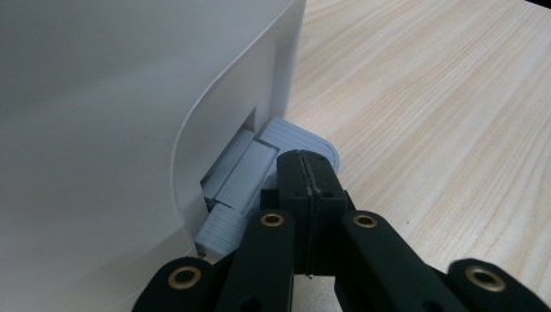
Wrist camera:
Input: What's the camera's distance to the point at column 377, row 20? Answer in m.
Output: 0.234
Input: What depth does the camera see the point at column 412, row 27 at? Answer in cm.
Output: 22.8
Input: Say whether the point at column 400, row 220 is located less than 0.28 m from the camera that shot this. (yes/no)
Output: yes
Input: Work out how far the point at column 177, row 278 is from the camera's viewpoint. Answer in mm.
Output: 57
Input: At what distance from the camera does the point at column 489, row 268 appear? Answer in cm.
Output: 5.6
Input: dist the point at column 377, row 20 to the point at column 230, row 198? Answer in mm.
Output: 214
